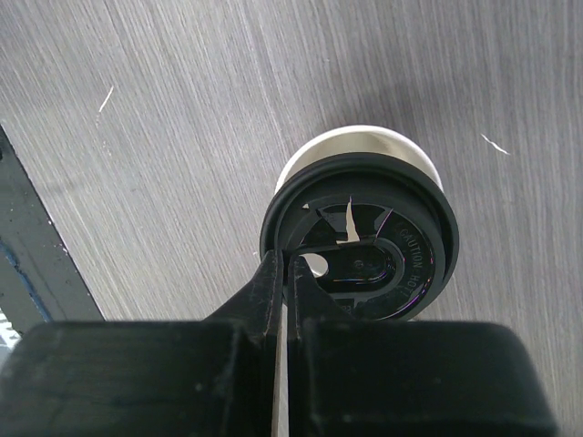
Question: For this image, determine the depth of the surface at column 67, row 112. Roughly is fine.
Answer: Around 28 cm

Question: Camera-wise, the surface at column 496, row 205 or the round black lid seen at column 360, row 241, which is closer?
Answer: The round black lid seen at column 360, row 241

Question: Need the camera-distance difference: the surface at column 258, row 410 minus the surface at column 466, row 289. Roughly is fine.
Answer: Around -23 cm

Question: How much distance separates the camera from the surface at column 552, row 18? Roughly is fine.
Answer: Around 22 cm

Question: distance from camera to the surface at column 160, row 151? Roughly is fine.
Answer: Around 28 cm

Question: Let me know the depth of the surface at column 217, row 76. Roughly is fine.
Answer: Around 26 cm

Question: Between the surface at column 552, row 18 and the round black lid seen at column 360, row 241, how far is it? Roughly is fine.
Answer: Around 21 cm

